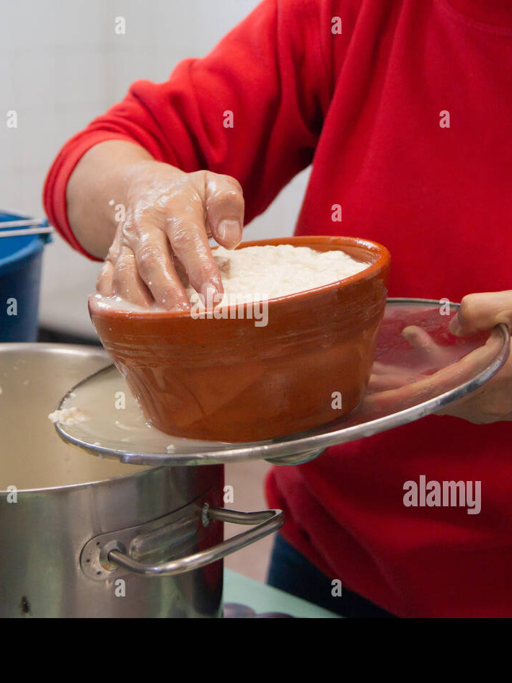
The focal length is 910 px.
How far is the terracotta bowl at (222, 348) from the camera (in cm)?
62.6
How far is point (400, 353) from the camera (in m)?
0.680
